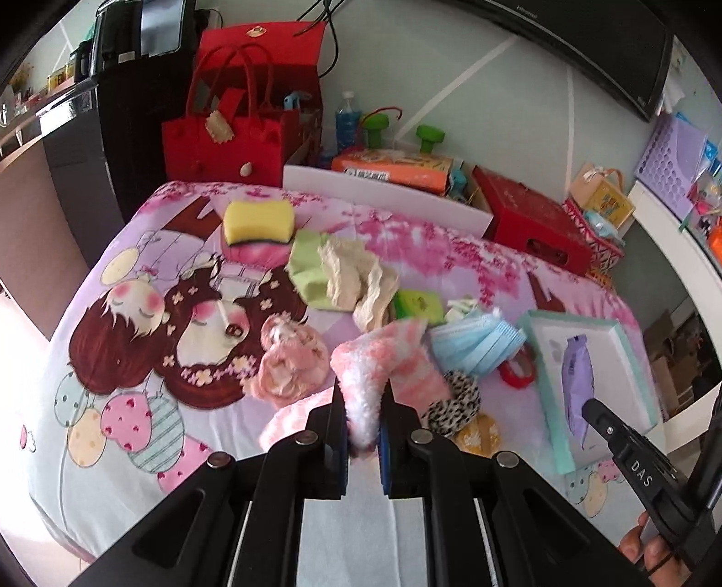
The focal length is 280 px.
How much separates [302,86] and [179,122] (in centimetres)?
29.3

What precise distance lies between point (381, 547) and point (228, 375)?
208mm

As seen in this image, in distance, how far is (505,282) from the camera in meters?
0.420

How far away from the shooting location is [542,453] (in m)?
0.235

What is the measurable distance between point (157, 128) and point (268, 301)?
525 mm

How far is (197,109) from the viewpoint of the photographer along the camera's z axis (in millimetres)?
415

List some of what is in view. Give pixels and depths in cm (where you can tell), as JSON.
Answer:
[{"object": "round yellow packet", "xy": [478, 436], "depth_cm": 22.4}, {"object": "yellow sponge", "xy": [258, 221], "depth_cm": 34.3}, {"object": "green cloth", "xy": [309, 271], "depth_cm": 29.5}, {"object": "cream lace cloth", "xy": [355, 276]}, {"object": "fuzzy pink-and-white striped sock", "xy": [378, 363]}, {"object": "pink ruffled cloth", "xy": [291, 363], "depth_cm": 22.0}]

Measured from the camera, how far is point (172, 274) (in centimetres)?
28.5

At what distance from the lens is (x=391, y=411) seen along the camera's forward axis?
88 millimetres

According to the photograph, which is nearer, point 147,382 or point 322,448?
point 322,448

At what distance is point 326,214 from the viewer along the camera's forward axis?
0.435 meters

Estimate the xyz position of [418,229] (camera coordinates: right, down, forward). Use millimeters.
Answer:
(96, -109, 462)

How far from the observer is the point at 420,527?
17.5 cm

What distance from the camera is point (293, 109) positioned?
1.465 ft

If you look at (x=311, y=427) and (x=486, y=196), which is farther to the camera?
(x=486, y=196)

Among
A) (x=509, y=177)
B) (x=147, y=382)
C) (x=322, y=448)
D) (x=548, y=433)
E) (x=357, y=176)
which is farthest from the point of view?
(x=509, y=177)

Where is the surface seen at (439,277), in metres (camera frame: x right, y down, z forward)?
(0.112, -0.024, 0.391)

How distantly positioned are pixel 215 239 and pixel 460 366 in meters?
0.345
